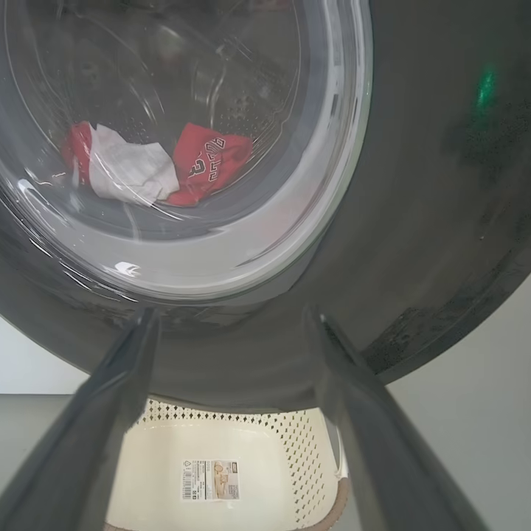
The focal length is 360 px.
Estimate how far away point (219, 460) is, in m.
0.54
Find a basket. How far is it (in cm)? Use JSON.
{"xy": [285, 493], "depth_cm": 51.0}
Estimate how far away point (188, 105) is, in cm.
40.8
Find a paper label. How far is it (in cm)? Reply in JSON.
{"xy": [209, 476], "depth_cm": 51.9}
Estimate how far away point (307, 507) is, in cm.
45.3
